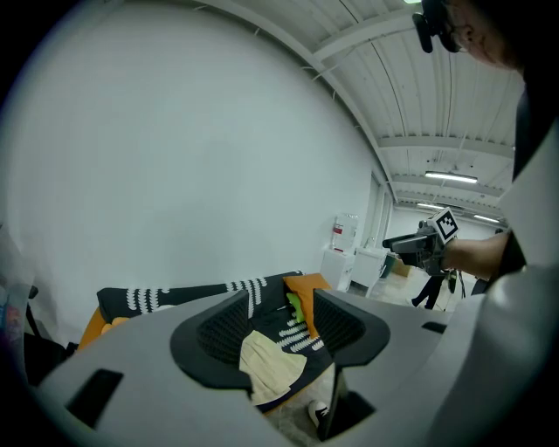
1. depth of point (365, 191)
Looks like 7.2 feet.
2. Compared with point (384, 183), is point (384, 225) closer to the camera?
No.
3. What's the depth to point (332, 141)?
About 4.4 feet.
4. What's the distance from my viewpoint to point (338, 113)?
Estimated at 4.5 feet.
5. What's the distance from my viewpoint to point (391, 243)?
The camera is 0.9 feet from point (391, 243).
6. how far is point (384, 225) from point (332, 141) in real life
Somewhere around 14.0 feet.
